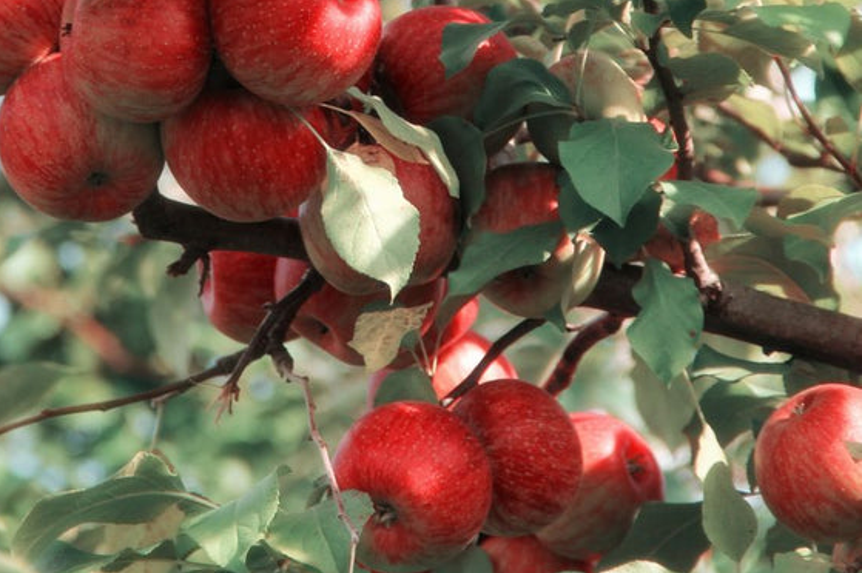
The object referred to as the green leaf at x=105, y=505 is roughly 7.2 centimetres long.
